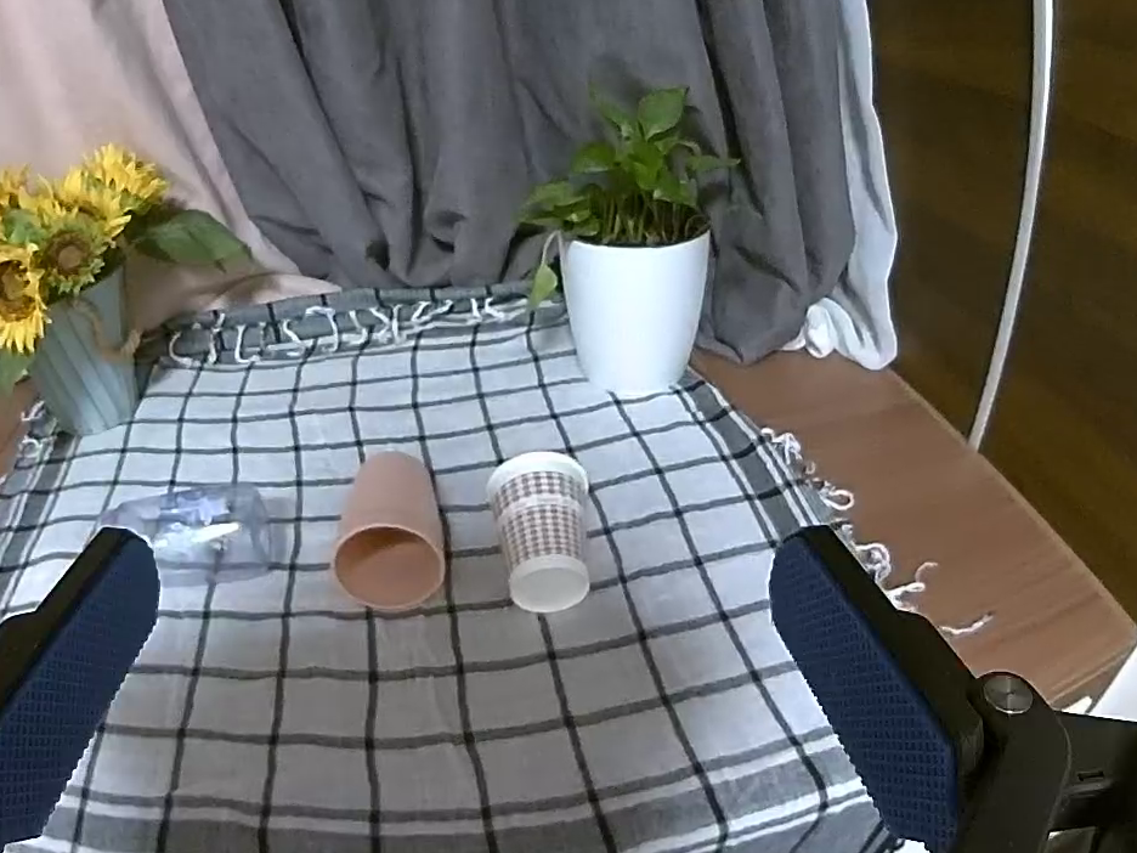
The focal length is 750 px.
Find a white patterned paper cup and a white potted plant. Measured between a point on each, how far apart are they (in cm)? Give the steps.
White patterned paper cup: pixel (536, 495), depth ≈ 49.1 cm
White potted plant: pixel (623, 215), depth ≈ 65.1 cm
Offset in the image plane ≈ 23.0 cm
Depth offset = 65.1 - 49.1 = 16.0 cm
Distance = sqrt(offset in the image plane^2 + depth offset^2) = sqrt(23.0^2 + 16.0^2) = 28.0 cm
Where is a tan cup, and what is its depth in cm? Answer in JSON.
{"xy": [388, 555], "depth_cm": 51.1}
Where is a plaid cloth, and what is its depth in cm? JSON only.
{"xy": [306, 775], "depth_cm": 36.4}
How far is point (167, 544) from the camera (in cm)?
47.9
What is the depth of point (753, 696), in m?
0.382
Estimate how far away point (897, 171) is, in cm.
63.9
